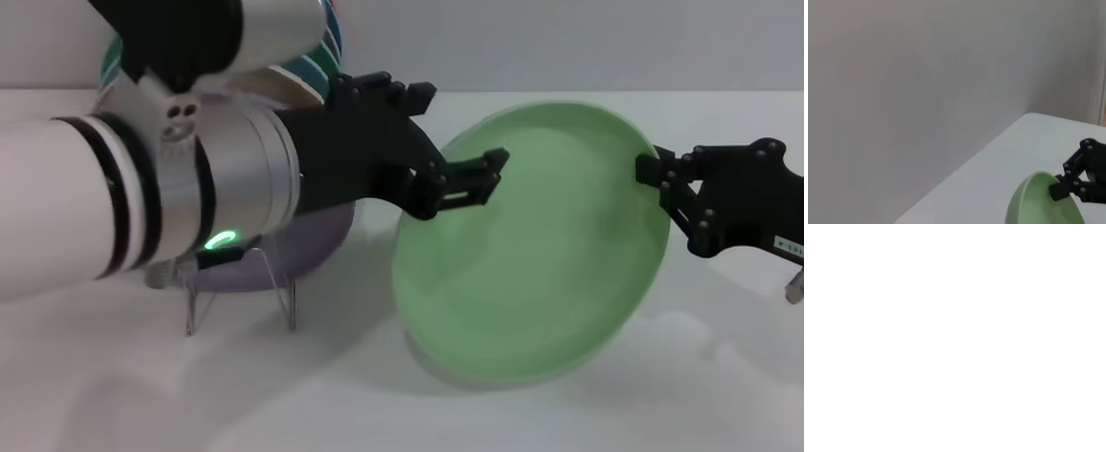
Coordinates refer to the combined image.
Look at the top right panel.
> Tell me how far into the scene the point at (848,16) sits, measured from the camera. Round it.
44cm
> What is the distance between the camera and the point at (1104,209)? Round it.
56cm
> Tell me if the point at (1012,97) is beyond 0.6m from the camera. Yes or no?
Yes
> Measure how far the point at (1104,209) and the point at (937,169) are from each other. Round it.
36cm
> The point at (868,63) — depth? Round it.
49cm
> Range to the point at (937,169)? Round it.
68cm
